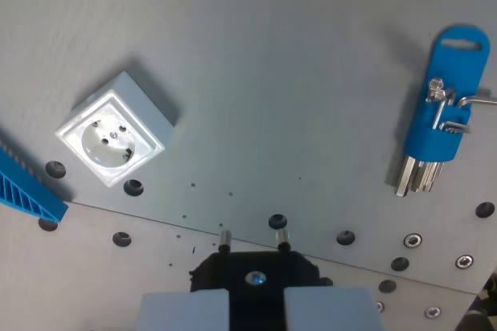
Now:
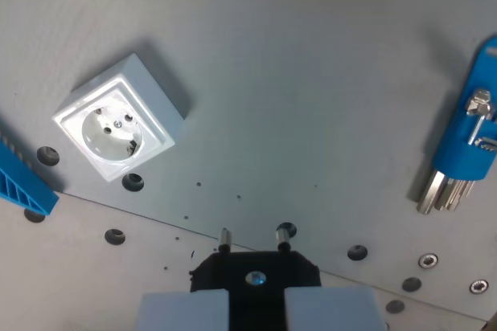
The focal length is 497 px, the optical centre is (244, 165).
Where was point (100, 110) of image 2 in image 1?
[96, 123]
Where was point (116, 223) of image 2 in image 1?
[121, 227]
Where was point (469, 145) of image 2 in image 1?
[433, 129]
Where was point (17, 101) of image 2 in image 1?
[24, 122]
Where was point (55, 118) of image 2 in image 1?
[57, 134]
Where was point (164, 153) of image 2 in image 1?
[156, 158]
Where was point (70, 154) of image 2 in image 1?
[75, 166]
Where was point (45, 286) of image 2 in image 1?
[62, 289]
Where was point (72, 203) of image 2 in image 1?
[81, 211]
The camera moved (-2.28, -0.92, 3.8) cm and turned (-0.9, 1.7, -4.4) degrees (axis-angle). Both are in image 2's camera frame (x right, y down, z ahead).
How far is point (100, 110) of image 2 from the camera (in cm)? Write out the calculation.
In image 1: (96, 123)
Lens distortion: small
With the camera's turn undone = (96, 123) rotated by (0.9, -1.7, 4.4) degrees = (84, 103)
Shift in x = 84 - 100 = -16 px
Pixels from centre = 84 - 244 = -160 px
Depth = (focal length * move right - pixels from centre * move ahead) / shift = (497 * (-2.28) - (-160) * 3.8) / (-16) = (-1133.16 - (-608)) / (-16) = -525.16 / (-16) = 32.8 cm
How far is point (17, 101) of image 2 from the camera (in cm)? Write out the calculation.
In image 1: (24, 122)
Lens distortion: small
With the camera's turn undone = (24, 122) rotated by (0.9, -1.7, 4.4) degrees = (10, 96)
Shift in x = 10 - 17 = -7 px, too small to triangulate
Depth by eye ~ 38.1 cm
